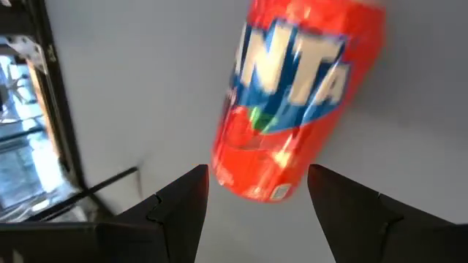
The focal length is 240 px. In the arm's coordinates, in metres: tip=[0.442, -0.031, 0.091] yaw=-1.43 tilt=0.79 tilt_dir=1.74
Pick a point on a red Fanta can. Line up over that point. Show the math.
Red Fanta can: at (311, 83)
Spot straight below the gripper: (336, 130)
Offset right in the picture ≈ 0.007 m (measured in the arm's xy plane; from this camera angle, the point appears left of the landing spot)
Offset up in the picture ≈ 0.039 m
Picture right, in the arm's axes = (cos(yaw), sin(yaw)) = (cos(-1.43), sin(-1.43)) = (0.140, -0.990)
Picture up, in the arm's axes = (-sin(yaw), cos(yaw)) = (0.990, 0.140)
Move = offset right · picture right + offset up · picture up = 0.007 · (0.140, -0.990) + 0.039 · (0.990, 0.140) = (0.040, -0.001) m
Target = tip + move = (0.442, -0.031) + (0.040, -0.001) = (0.482, -0.032) m
Distance to move = √(0.040² + (-0.001)²) = 0.040 m
Lined up to begin with (within 0.02 m)? 0.040 ≥ 0.02, so no
